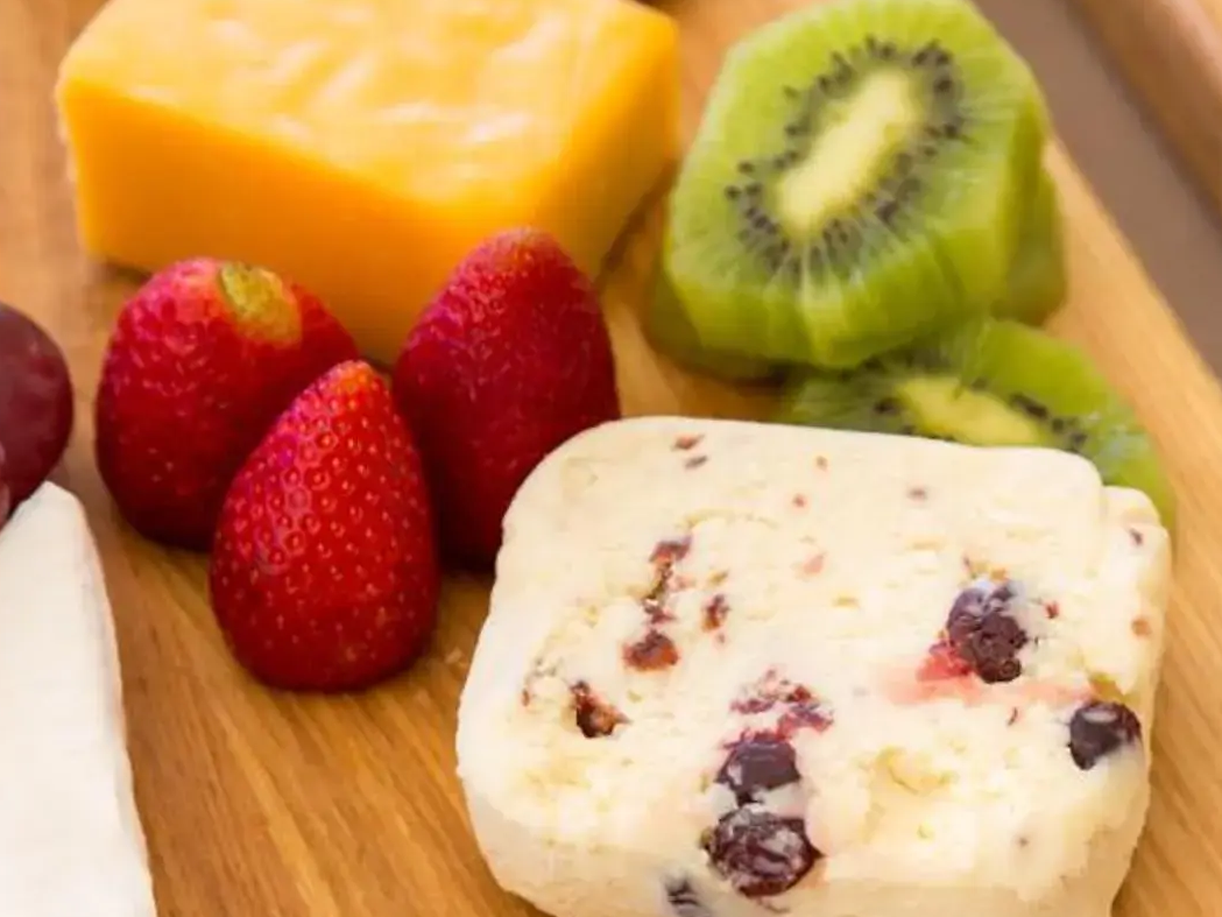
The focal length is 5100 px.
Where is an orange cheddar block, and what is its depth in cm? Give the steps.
Location: (357, 101)
Edges: (56, 94), (678, 115)
Span in pixels = √((678 − 56)² + (115 − 94)²) = 622 px
True span ≈ 7.6 cm
Distance from the camera = focal length × true span / span in pixels = 5100 × 7.6 / 622 = 62.3 cm
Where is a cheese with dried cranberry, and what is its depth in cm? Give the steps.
Location: (821, 692)
Edges: (472, 678), (1150, 706)
Span in pixels = √((1150 − 472)² + (706 − 678)²) = 679 px
True span ≈ 7.6 cm
Distance from the camera = focal length × true span / span in pixels = 5100 × 7.6 / 679 = 57.1 cm
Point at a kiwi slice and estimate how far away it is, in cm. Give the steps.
Location: (853, 182)
Edges: (703, 343), (993, 28)
Span in pixels = √((993 − 703)² + (343 − 28)²) = 428 px
True span ≈ 5.2 cm
Distance from the camera = focal length × true span / span in pixels = 5100 × 5.2 / 428 = 62.0 cm
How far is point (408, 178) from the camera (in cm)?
61.0
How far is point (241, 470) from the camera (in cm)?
59.5
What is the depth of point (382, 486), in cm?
58.3
